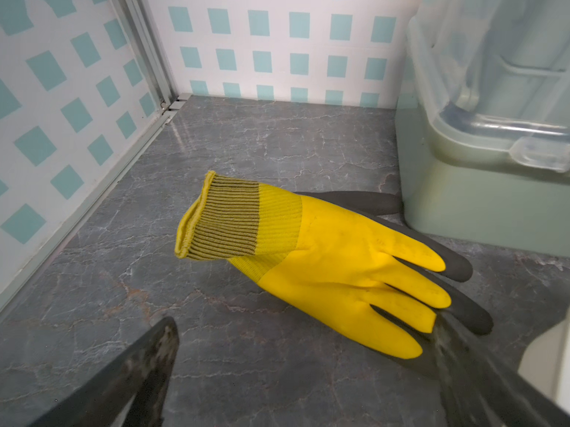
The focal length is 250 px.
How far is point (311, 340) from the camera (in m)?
0.17
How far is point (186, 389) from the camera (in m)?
0.15
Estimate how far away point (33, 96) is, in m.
0.26
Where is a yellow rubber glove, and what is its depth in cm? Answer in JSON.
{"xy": [312, 250], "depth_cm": 19.7}
